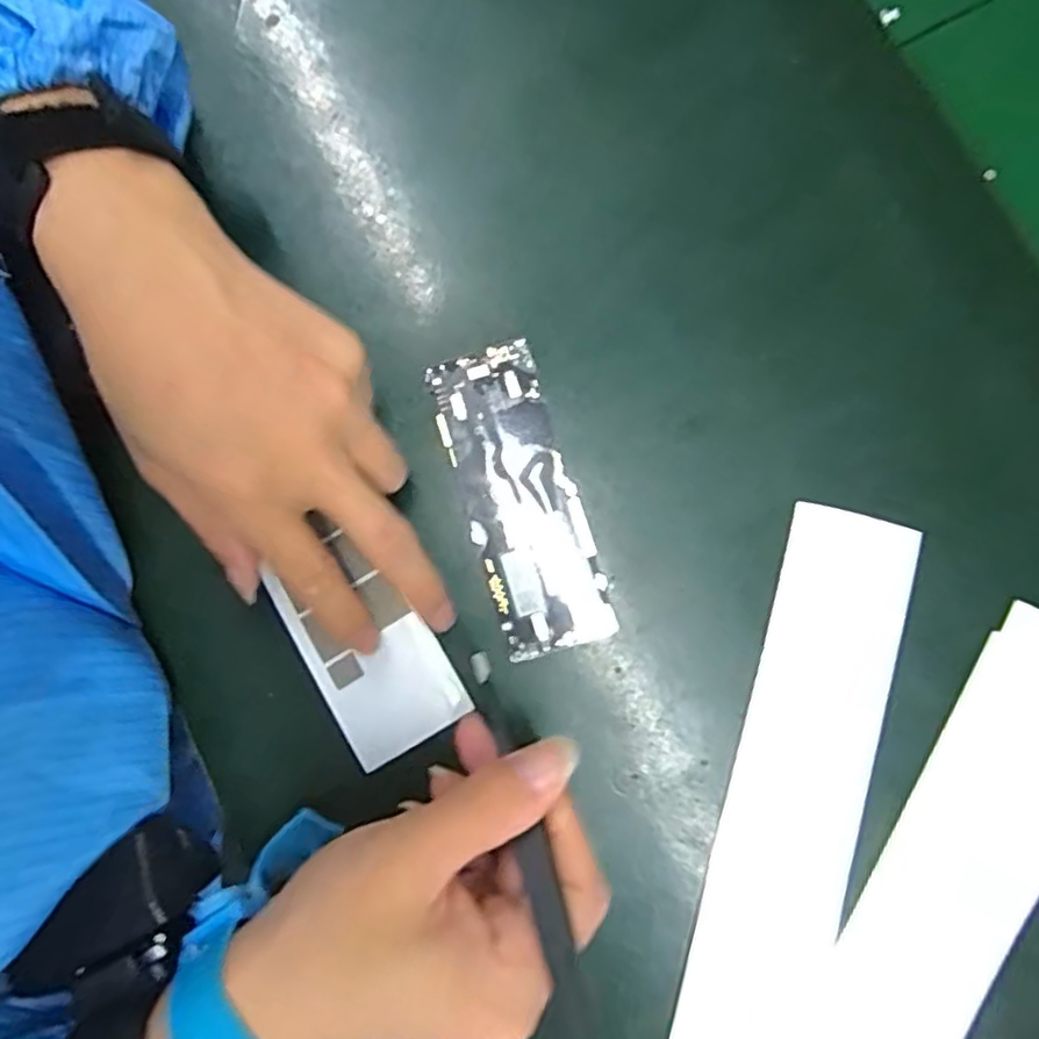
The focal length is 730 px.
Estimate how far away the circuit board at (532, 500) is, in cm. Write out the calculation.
Opposite edges: (473, 356), (568, 650)
True size ≈ 12.3 cm
Size in the image = √((568 - 473)² + (650 - 356)²) = 309 px
Distance from the camera = focal length · true size / size in the image = 730 · 12.3 / 309 = 29.1 cm
